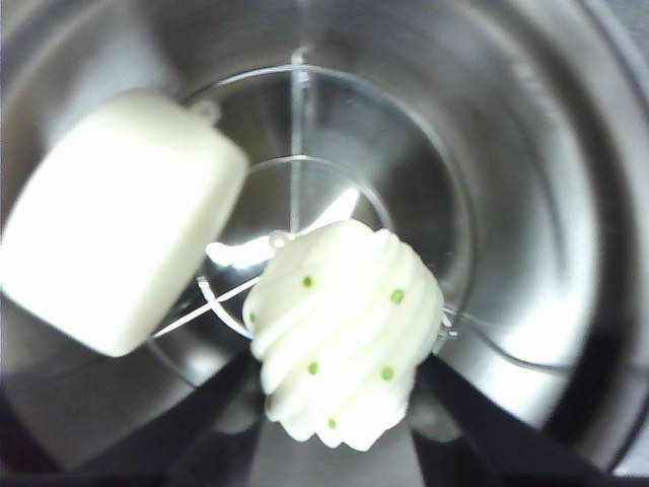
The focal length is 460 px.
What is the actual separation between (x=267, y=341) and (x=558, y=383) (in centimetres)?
7.8

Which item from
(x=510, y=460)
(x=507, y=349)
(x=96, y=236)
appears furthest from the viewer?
(x=507, y=349)

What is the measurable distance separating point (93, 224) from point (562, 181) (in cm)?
11.5

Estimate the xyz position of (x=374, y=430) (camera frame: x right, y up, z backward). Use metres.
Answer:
(0.010, -0.043, -0.104)

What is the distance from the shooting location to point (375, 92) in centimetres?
14.7

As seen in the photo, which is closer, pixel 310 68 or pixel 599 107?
pixel 599 107

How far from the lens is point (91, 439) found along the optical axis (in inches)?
4.76

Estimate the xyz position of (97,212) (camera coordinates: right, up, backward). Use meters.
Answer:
(-0.049, 0.006, -0.096)

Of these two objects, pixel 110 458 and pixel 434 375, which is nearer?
pixel 110 458

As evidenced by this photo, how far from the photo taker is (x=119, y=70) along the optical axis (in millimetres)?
120

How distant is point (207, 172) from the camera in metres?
0.103

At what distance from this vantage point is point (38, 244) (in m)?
0.096

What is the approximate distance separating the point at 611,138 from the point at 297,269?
8.0 cm

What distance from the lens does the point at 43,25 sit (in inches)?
4.16

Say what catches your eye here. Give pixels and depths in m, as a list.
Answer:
- steel wall (527,152): 0.130 m
- smooth cream oblong bun (116,218): 0.097 m

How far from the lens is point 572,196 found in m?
0.120

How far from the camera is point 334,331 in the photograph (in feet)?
0.328
